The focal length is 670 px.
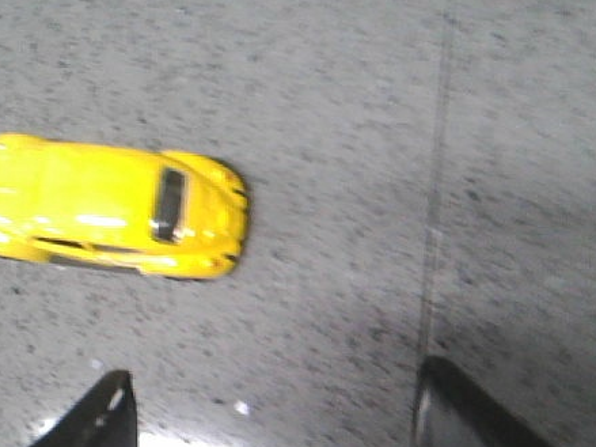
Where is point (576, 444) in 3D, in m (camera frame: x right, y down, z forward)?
(0.093, 0.074, 0.228)

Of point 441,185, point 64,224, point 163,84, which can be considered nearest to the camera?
point 64,224

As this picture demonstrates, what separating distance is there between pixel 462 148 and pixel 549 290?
0.06 meters

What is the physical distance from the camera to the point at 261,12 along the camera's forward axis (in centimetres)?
28.0

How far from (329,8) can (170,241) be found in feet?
0.39

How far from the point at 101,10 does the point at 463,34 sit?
153mm

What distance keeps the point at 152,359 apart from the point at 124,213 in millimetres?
59

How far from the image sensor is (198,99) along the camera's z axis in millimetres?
274

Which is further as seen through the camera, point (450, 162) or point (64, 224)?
point (450, 162)

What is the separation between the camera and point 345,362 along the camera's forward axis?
0.797 ft

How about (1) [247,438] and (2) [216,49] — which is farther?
(2) [216,49]

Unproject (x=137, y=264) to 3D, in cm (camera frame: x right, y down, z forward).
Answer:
(-5.8, 1.5, 24.0)

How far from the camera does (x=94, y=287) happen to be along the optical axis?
26.2 centimetres

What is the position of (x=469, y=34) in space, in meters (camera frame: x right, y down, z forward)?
(0.067, -0.074, 0.267)

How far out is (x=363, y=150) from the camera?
0.26 m

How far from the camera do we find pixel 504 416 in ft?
0.31

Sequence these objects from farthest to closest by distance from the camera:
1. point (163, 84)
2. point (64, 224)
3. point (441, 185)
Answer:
1. point (163, 84)
2. point (441, 185)
3. point (64, 224)

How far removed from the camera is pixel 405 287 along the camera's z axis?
24.7 centimetres

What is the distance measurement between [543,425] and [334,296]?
0.272ft

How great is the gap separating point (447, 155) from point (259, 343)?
10.0 centimetres

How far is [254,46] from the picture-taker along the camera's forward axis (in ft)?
0.91

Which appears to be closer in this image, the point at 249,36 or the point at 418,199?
the point at 418,199

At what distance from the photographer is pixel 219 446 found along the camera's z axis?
0.792ft
